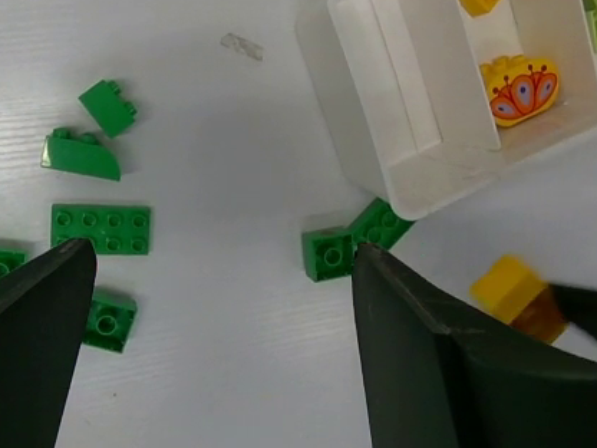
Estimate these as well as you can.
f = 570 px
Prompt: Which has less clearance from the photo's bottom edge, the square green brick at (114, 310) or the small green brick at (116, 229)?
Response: the square green brick

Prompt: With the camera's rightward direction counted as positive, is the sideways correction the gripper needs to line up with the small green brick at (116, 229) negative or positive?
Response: negative

